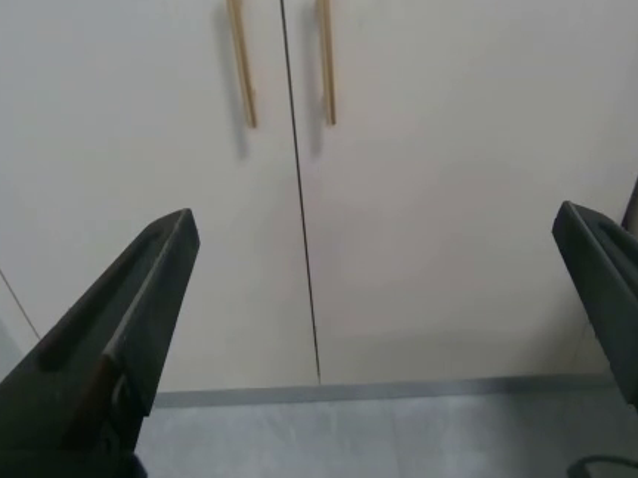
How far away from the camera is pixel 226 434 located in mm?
788

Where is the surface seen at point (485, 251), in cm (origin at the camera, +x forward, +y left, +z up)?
(61.3, -21.7, -1.7)

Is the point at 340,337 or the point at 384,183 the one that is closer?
the point at 384,183

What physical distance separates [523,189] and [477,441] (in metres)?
0.43

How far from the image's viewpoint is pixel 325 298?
65.3 centimetres

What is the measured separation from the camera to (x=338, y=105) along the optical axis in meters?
0.50

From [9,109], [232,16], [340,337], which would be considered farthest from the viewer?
[340,337]

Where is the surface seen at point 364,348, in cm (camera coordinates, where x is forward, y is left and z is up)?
(71.4, -6.8, -16.6)

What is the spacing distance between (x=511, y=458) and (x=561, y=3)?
0.65m

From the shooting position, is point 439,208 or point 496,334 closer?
point 439,208

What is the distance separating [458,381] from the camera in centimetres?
79.0

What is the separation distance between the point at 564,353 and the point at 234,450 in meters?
0.55

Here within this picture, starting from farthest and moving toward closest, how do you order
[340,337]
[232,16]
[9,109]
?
[340,337], [9,109], [232,16]

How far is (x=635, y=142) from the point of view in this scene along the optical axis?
20.71 inches

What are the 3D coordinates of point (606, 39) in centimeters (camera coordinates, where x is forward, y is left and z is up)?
(46.1, -28.9, 20.2)

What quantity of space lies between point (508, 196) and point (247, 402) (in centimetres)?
54.5

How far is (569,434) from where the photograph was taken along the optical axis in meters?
0.75

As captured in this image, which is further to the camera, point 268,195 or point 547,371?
point 547,371

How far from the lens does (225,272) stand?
0.62 meters

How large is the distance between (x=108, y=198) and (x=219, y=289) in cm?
17.9

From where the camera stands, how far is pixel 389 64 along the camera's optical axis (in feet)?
1.55

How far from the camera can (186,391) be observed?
0.76 metres

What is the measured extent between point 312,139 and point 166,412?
571mm
